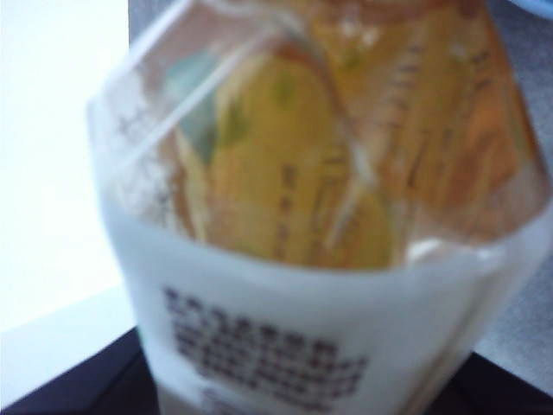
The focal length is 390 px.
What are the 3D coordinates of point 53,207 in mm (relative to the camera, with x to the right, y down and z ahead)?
(-338, 0, 580)

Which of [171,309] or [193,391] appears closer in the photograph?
[193,391]

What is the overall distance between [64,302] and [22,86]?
0.341 metres

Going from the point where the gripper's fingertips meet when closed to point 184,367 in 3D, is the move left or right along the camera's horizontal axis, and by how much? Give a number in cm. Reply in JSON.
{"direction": "left", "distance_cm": 2.8}

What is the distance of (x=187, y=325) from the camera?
108 mm

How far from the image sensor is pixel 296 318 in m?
0.218

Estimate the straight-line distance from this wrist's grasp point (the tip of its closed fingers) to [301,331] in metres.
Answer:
0.055

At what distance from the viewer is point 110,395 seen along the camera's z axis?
2.87 inches

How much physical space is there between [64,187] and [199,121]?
377mm

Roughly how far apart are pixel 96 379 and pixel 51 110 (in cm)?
57.7

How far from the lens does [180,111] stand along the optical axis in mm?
319

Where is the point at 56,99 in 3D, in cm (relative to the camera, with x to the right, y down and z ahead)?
(-31.6, -15.1, 55.1)

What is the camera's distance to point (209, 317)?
17.6 centimetres

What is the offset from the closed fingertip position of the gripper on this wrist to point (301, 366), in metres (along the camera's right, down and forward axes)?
(0.006, 0.032, 0.030)

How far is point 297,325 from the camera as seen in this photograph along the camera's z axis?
192 millimetres

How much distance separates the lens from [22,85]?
1.713 ft

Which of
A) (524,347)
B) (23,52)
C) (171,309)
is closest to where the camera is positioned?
(171,309)

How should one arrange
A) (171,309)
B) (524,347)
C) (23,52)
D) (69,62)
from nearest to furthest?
(171,309)
(524,347)
(23,52)
(69,62)

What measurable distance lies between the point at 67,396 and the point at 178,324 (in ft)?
0.108

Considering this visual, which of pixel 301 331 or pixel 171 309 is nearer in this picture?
pixel 301 331

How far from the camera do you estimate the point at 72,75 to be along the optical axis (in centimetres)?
55.4

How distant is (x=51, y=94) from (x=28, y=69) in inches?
1.57

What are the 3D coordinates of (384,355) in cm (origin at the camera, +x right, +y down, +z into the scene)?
(2.7, 3.9, 10.3)

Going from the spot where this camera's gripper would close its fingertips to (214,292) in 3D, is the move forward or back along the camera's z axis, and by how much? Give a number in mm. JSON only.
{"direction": "forward", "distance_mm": 102}

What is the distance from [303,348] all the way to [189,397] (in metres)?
0.078

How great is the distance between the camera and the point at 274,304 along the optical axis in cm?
21.9

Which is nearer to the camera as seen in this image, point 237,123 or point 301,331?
point 301,331
